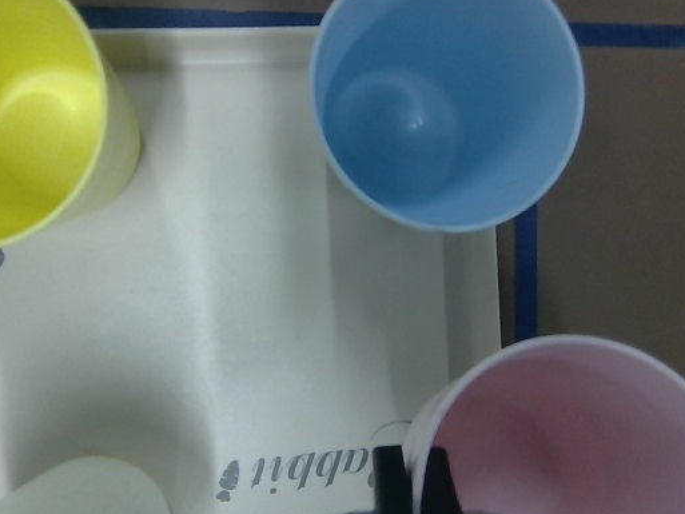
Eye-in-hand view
| nearer the camera, the point at (449,263) or the point at (545,354) | the point at (545,354) |
| nearer the camera, the point at (653,434) or the point at (606,298) | the point at (653,434) |
| depth to the point at (355,457) | 0.257 m |
| distance from camera to the point at (358,246) | 0.252 m |
| lens-to-point at (476,259) distance | 0.257 m |
